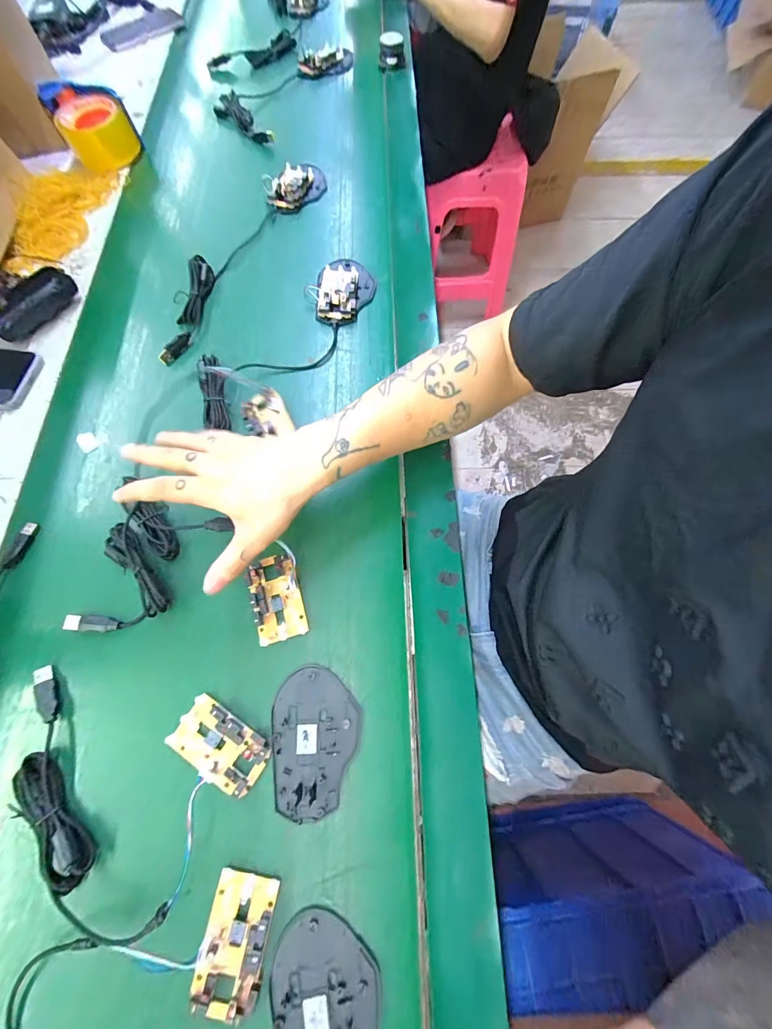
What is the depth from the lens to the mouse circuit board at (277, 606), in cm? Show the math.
Edges: (267, 557), (285, 641)
Actual size across the view ≈ 8.0 cm
Size in the image = √((285 − 267)² + (641 − 557)²) = 86 px
Focal length ≈ 380 px
Depth = focal length × actual size / size in the image = 380 × 8.0 / 86 = 35.3 cm
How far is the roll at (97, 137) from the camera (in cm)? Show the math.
Edges: (73, 93), (125, 169)
Actual size across the view ≈ 14.8 cm
Size in the image = √((125 − 73)² + (169 − 93)²) = 92 px
Depth = focal length × actual size / size in the image = 380 × 14.8 / 92 = 61.1 cm
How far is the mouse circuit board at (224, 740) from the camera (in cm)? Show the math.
Edges: (180, 717), (258, 779)
Actual size across the view ≈ 8.1 cm
Size in the image = √((258 − 180)² + (779 − 717)²) = 100 px
Depth = focal length × actual size / size in the image = 380 × 8.1 / 100 = 30.8 cm
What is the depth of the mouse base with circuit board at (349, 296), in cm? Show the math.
Edges: (344, 259), (344, 325)
Actual size across the view ≈ 8.5 cm
Size in the image = 325 − 259 = 66 px
Depth = focal length × actual size / size in the image = 380 × 8.5 / 66 = 48.9 cm
